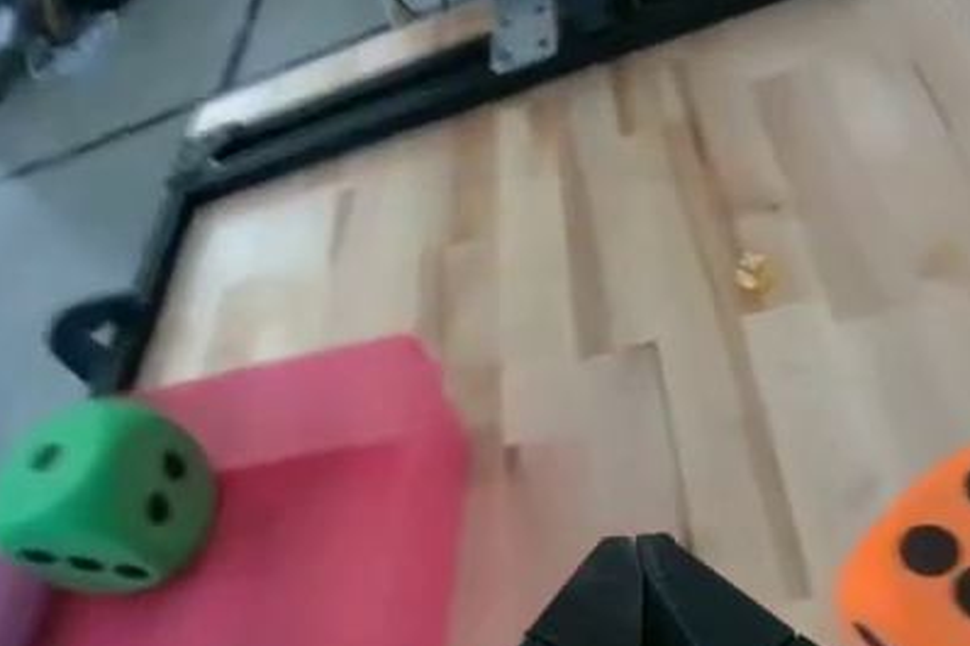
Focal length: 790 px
**To centre the pink bin @ [291, 639], which direction would be productive to pan, right or left?**
left

**If the bright green die @ [101, 508] slid sideways at a constant speed, which way, left or right, would get it out of the photo sooner?**
left

